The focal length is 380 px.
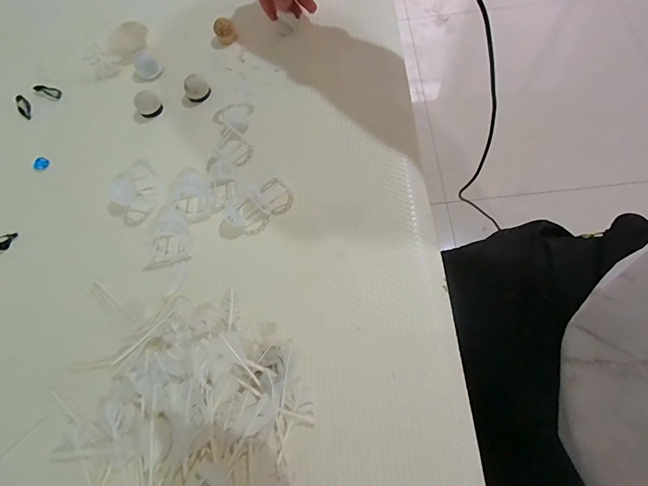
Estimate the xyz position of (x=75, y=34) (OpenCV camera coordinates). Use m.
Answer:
(-0.318, -0.268, 0.492)

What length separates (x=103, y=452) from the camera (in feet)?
1.057

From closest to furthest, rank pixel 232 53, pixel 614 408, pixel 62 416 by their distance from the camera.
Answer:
pixel 614 408
pixel 62 416
pixel 232 53

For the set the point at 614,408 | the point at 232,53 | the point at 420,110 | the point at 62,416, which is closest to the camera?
the point at 614,408

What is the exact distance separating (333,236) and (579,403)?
25.5cm

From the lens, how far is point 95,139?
0.435 metres

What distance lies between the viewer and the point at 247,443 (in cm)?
30.8

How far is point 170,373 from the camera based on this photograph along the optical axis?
1.060 feet

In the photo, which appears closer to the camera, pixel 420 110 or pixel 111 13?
pixel 111 13

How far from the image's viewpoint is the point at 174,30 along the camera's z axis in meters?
0.478

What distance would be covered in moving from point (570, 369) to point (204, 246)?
35.3 centimetres

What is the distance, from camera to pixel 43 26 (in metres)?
0.495

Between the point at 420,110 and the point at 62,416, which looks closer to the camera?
the point at 62,416

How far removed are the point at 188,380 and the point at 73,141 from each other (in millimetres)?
306

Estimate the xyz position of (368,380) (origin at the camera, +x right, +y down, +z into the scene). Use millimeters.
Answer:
(38, 116, 323)

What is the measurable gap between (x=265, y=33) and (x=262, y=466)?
1.501 feet

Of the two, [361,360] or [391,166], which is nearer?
[361,360]

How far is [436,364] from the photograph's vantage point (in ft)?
1.052

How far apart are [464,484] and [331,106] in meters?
0.372

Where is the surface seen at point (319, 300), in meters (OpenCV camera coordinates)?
(-0.003, 0.053, 0.349)

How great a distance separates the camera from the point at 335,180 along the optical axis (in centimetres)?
38.7

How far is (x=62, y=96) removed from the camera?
0.460 meters

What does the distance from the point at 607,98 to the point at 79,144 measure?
1.468 meters
